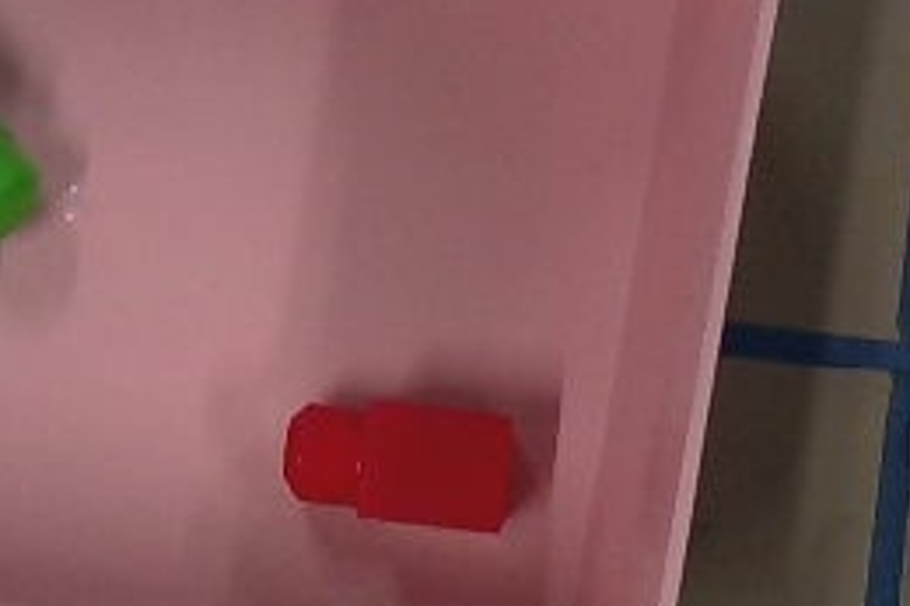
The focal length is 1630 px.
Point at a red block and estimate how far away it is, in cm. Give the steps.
Location: (435, 467)
Endpoints: (284, 449), (514, 475)
Apparent size = √((514 − 284)² + (475 − 449)²) = 231 px
True size ≈ 6.2 cm
Distance = focal length × true size ÷ apparent size = 1630 × 6.2 ÷ 231 = 43.7 cm
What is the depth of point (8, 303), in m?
0.447
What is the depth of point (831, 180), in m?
0.479
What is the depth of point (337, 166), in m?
0.458
